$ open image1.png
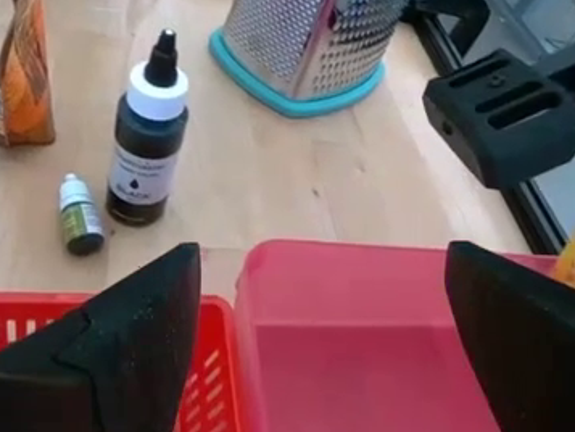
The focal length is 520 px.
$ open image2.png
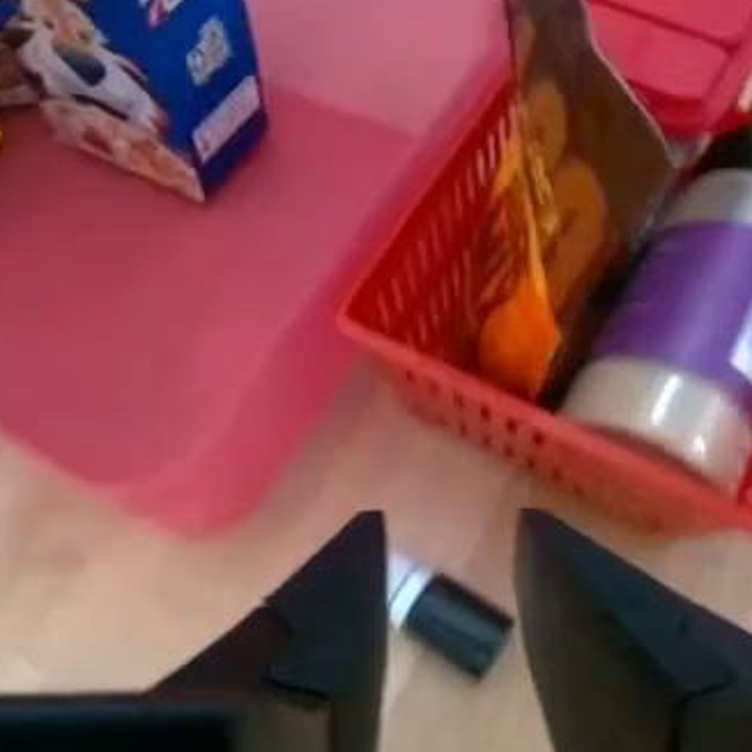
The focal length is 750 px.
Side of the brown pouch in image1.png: left.
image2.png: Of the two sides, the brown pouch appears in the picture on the right.
